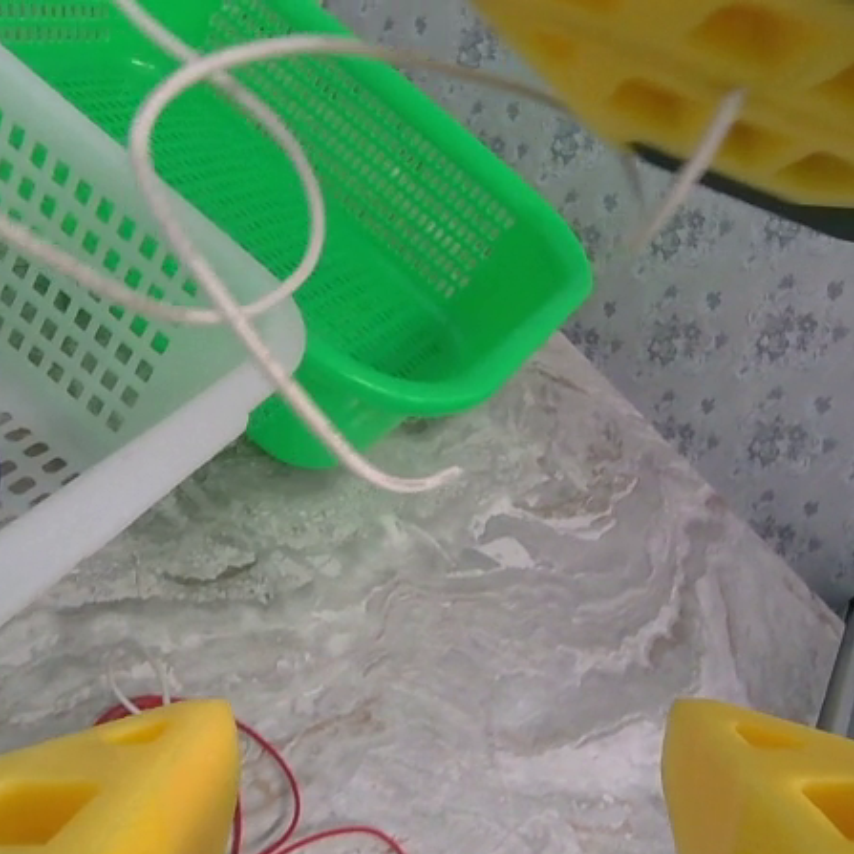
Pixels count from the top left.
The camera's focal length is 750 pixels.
If this photo were cropped to just its left half, would most of the white basket at column 100, row 405 survive the crop?
=> Yes
In normalised coordinates running from -1 at the left edge to +1 at the right edge, is the white basket at column 100, row 405's horizontal coordinate positive or negative?
=> Negative
